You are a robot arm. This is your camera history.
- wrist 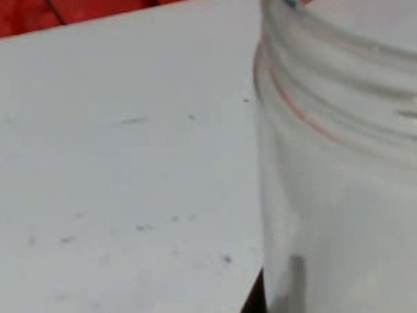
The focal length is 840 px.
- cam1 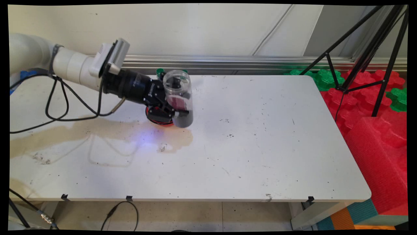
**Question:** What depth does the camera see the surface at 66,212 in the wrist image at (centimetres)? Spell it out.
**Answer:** Fifty-nine centimetres.

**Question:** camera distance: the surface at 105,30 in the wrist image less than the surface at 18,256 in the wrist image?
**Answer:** Nope.

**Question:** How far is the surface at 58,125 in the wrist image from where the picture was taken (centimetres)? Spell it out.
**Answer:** Sixty-seven centimetres.

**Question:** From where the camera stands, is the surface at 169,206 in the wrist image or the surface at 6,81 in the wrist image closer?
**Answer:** The surface at 169,206 in the wrist image.

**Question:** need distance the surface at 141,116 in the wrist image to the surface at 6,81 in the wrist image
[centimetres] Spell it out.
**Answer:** Fifteen centimetres.

